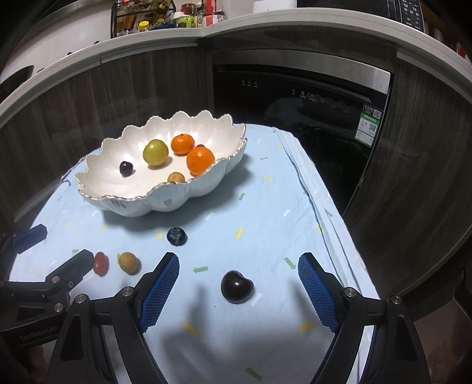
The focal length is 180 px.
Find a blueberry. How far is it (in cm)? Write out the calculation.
Position in the image: (176, 236)
Opposite edges: (170, 228), (183, 245)
Size in pixels = √((183 − 170)² + (245 − 228)²) = 21 px
True size ≈ 2.3 cm
Distance = focal length × true size / size in pixels = 180 × 2.3 / 21 = 19.7 cm
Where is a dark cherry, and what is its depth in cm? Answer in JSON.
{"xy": [236, 286], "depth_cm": 14.0}
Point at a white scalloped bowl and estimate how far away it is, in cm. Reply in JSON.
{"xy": [118, 198], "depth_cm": 15.3}
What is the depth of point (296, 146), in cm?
34.4
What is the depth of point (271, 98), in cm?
44.4
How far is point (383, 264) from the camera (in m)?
0.368
